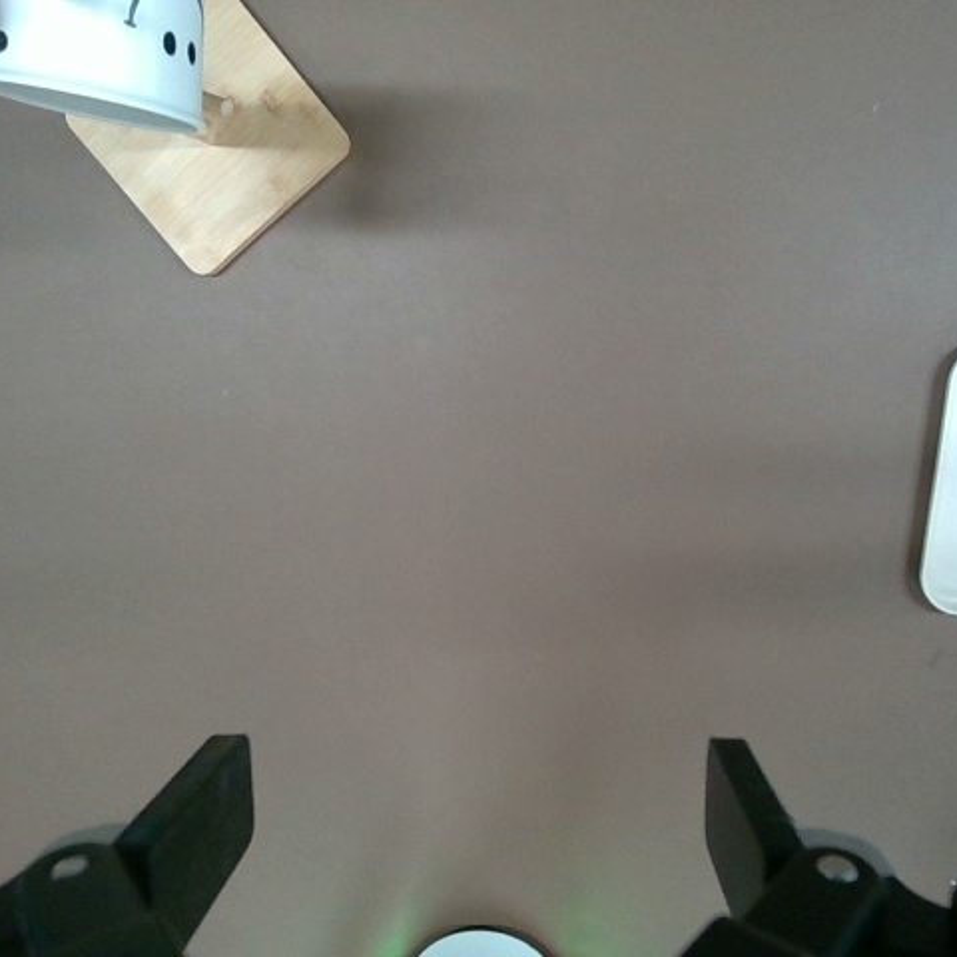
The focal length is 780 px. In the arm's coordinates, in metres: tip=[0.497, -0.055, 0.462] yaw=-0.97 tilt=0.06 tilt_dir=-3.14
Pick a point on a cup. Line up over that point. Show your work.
Cup: pixel (116, 60)
Spot straight below the gripper: (537, 483)
Offset right in the picture ≈ -0.165 m
Offset up in the picture ≈ 0.219 m
Picture right, in the arm's axes = (cos(yaw), sin(yaw)) = (cos(-0.97), sin(-0.97)) = (0.565, -0.825)
Picture up, in the arm's axes = (-sin(yaw), cos(yaw)) = (0.825, 0.565)
Move = offset right × picture right + offset up × picture up = -0.165 × (0.565, -0.825) + 0.219 × (0.825, 0.565) = (0.087, 0.260) m
New position = tip + move = (0.497, -0.055) + (0.087, 0.260) = (0.584, 0.205) m
Distance to move = √(0.087² + 0.260²) = 0.274 m
Lined up already (within 0.02 m)? 0.274 ≥ 0.02, so no
